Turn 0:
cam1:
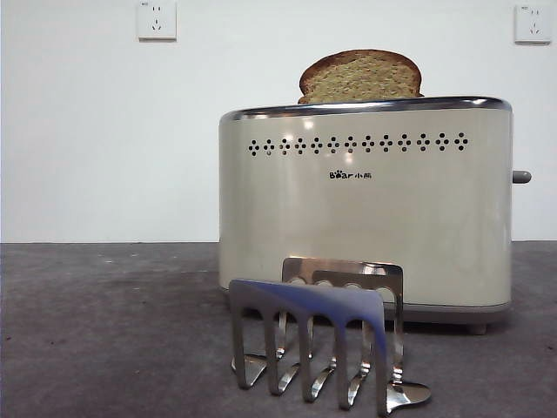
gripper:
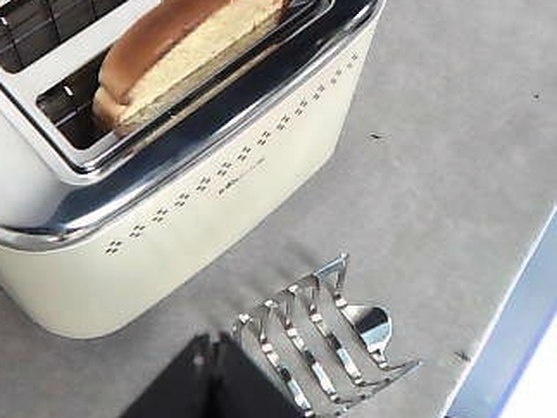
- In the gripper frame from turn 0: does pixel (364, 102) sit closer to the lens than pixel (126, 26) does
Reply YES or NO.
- NO
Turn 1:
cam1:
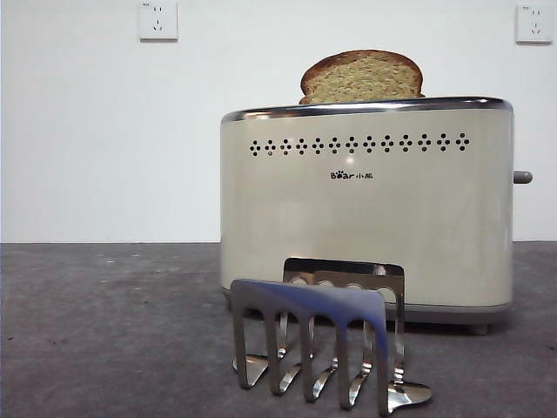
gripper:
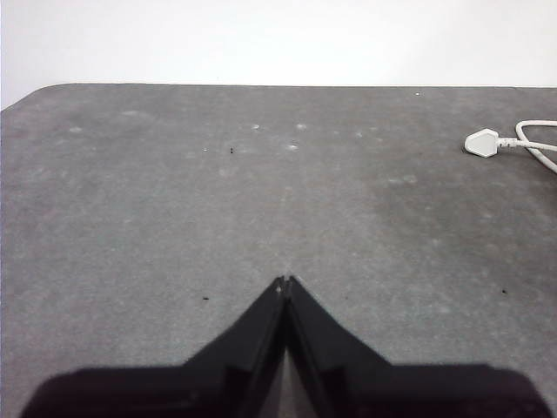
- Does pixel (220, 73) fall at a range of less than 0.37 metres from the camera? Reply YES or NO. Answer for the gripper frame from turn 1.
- NO
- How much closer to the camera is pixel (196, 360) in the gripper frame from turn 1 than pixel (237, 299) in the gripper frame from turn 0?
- 0.427 metres
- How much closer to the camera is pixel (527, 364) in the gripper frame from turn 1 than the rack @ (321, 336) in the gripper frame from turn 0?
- 0.263 metres
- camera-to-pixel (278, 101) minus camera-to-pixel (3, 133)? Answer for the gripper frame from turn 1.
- 0.129 metres
